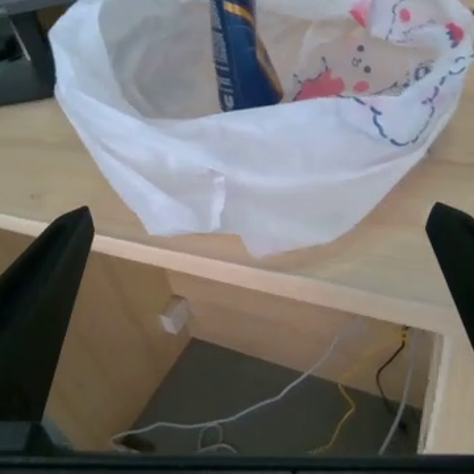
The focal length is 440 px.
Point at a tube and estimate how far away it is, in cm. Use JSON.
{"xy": [238, 54], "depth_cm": 33.1}
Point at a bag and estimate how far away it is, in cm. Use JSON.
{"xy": [248, 145], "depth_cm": 26.4}
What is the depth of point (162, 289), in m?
1.22
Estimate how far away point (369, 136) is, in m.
0.26
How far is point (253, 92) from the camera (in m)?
0.35
